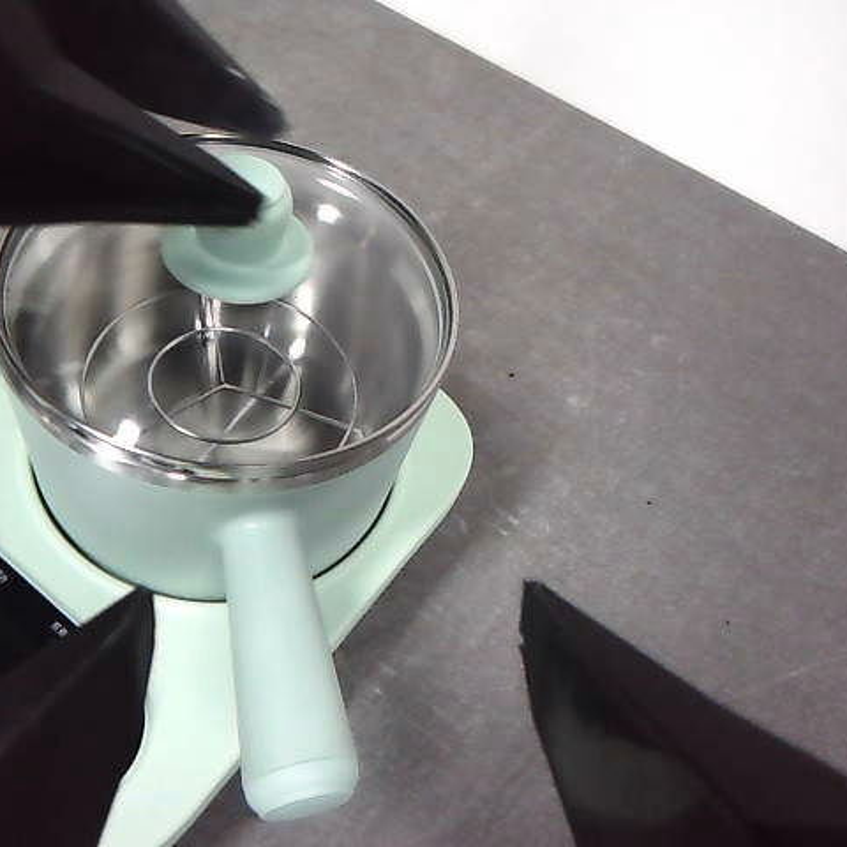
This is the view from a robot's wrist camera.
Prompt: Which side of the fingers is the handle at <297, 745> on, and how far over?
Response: left: 1.1 centimeters

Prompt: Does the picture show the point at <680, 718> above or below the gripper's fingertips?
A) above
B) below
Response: B

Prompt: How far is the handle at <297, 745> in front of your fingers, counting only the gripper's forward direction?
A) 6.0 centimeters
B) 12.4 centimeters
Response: A

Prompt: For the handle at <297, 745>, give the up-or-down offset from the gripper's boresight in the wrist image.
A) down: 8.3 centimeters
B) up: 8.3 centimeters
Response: A

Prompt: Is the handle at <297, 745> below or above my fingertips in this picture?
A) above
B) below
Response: B

